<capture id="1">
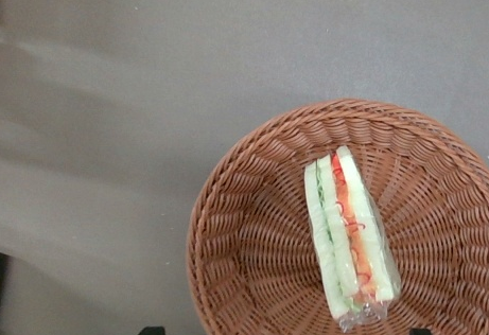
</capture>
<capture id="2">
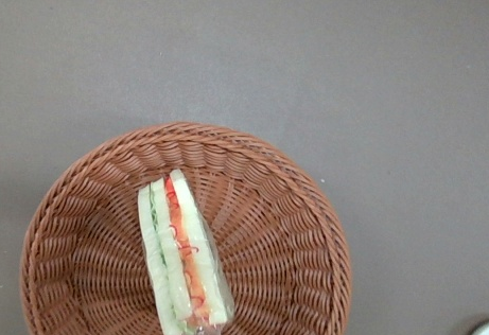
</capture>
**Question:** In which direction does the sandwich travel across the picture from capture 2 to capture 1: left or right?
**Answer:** right

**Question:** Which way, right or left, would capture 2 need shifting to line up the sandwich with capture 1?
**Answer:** right

